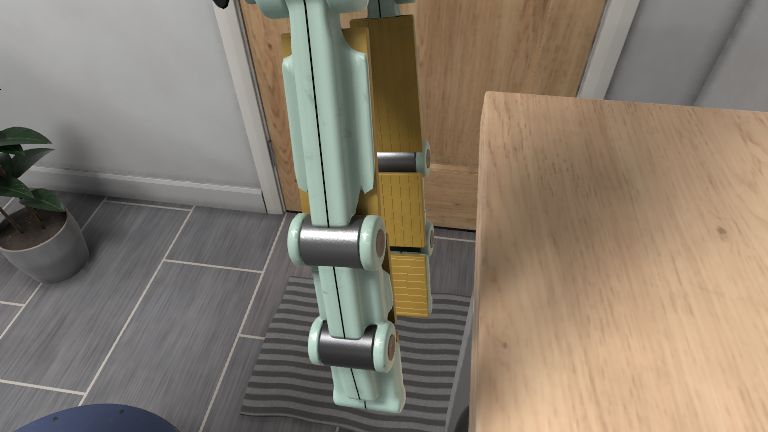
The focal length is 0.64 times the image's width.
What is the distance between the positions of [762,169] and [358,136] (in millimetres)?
431

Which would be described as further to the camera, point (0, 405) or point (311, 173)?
point (0, 405)

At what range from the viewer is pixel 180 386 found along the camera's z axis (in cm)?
122.4

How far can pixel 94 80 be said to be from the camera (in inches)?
53.02

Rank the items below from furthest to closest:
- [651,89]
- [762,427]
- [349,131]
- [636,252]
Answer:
1. [651,89]
2. [636,252]
3. [762,427]
4. [349,131]

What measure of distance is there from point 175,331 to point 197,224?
387mm

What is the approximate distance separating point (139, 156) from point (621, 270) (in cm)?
151.3

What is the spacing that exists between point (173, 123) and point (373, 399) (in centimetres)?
137.7

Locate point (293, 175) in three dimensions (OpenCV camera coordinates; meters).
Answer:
(-0.273, -0.122, 1.497)

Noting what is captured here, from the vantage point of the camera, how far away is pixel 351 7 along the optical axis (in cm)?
15.8

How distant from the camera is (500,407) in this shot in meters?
0.30

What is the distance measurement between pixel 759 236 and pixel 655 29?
31.37 inches

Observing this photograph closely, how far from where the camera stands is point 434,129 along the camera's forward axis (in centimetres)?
129.9

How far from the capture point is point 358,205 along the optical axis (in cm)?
19.1

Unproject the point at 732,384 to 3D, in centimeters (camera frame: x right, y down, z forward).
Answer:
(21.5, 10.4, 30.6)

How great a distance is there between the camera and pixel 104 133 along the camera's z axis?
4.882ft

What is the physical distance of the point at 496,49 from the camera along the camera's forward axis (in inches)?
43.83

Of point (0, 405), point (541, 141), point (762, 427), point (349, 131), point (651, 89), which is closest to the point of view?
point (349, 131)

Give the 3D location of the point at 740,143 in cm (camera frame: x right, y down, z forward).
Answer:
(33.3, -6.8, 46.4)

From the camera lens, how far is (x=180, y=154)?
1.50 m

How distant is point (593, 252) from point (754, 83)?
0.79 meters

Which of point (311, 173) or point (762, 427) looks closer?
point (311, 173)

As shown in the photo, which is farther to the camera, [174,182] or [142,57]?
[174,182]
